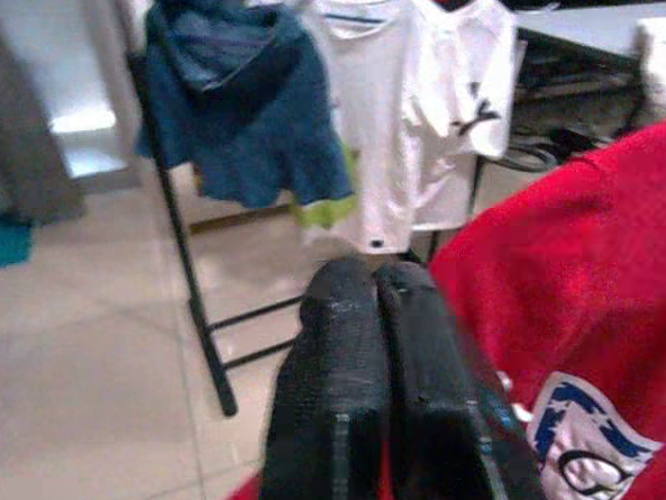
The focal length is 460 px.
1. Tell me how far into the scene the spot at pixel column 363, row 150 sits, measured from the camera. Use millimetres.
964
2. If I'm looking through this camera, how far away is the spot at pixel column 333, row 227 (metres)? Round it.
1.10
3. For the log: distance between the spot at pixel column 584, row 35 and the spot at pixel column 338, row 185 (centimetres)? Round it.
60
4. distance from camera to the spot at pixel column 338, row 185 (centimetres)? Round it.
82
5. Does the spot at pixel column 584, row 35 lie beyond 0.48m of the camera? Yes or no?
yes
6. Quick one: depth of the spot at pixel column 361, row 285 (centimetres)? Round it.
8
